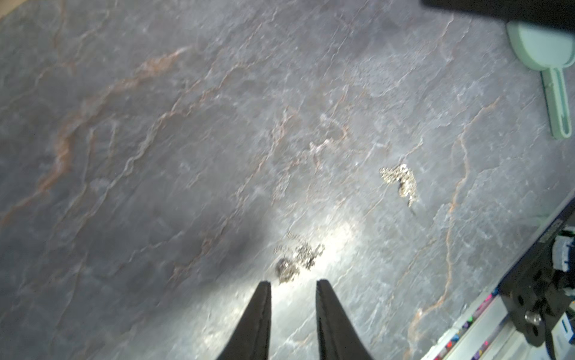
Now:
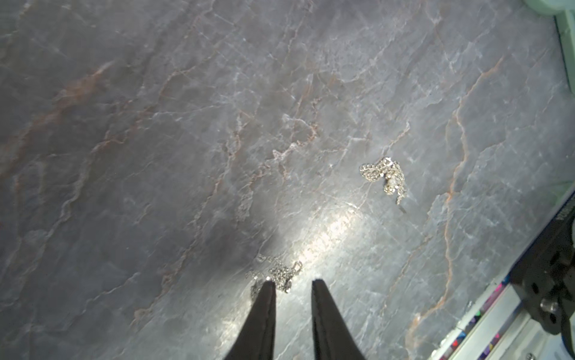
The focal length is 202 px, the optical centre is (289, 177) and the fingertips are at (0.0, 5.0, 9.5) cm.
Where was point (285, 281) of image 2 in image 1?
[309, 259]
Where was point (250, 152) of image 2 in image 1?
[291, 141]
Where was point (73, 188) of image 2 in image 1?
[139, 147]
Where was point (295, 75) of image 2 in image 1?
[334, 84]
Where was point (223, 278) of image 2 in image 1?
[256, 249]
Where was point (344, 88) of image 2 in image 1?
[372, 101]
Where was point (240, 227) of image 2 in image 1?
[276, 205]
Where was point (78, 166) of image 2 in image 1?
[146, 129]
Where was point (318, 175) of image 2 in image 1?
[345, 171]
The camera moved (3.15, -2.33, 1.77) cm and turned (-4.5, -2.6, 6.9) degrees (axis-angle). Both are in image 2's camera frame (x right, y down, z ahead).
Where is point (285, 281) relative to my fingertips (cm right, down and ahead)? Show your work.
In image 1: (309, 259)
Lens distortion: small
With the camera's turn undone = (309, 259) rotated by (4.5, 2.6, -6.9) degrees = (326, 238)
Parallax in y = 238 - 281 = -43 px
Pixels from centre = 238 - 177 = 61 px
Depth = (focal length * move down - pixels from centre * move ahead) / parallax = (202 * (-2.33) - 61 * 1.77) / (-43) = (-470.66 - 107.97) / (-43) = -578.63 / (-43) = 13.5 cm
Right of the camera ~ -0.3 cm
Down from the camera ~ 6.5 cm
Offset = (right, down, depth) - fingertips = (-0.3, 6.5, 13.5) - (0.0, 5.0, 9.5) = (-0.3, 1.5, 4.0) cm
If I closed now, would that point be between the fingertips? no
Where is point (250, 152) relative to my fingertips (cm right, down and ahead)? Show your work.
In image 1: (291, 141)
Lens distortion: small
With the camera's turn undone = (291, 141) rotated by (4.5, 2.6, -6.9) degrees = (295, 124)
Parallax in x = 295 - 250 = 45 px
Pixels from centre = 295 - 289 = 6 px
Depth = (focal length * move right - pixels from centre * move ahead) / parallax = (202 * 3.15 - 6 * 1.77) / 45 = (636.3 - 10.62) / 45 = 625.68 / 45 = 13.9 cm
Right of the camera = (x - centre x) * depth / focal length = (250 - 289) * 13.9 / 202 = -2.7 cm
Down from the camera = (y - centre y) * depth / focal length = (152 - 177) * 13.9 / 202 = -1.7 cm
Offset = (right, down, depth) - fingertips = (-2.7, -1.7, 13.9) - (0.0, 5.0, 9.5) = (-2.7, -6.7, 4.4) cm
If I closed now, would that point be between the fingertips? no
